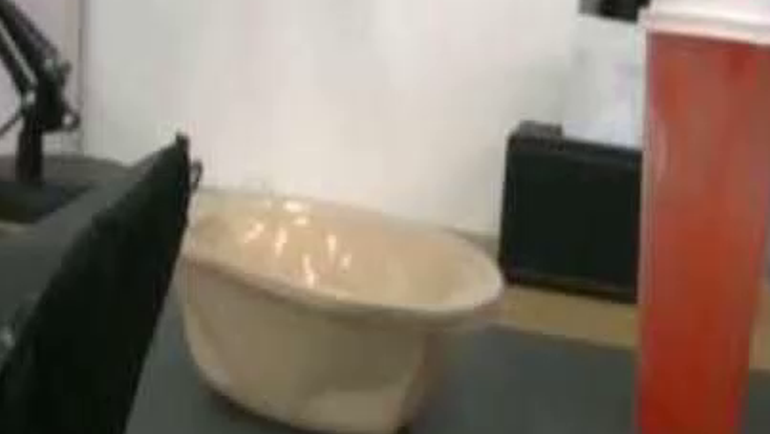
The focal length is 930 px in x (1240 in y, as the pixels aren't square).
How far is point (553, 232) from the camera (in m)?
0.775
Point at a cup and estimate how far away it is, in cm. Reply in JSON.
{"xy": [725, 37], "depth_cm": 44.5}
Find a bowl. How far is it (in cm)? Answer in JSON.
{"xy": [323, 308], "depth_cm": 43.0}
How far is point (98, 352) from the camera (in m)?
0.102
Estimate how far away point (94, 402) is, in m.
0.101
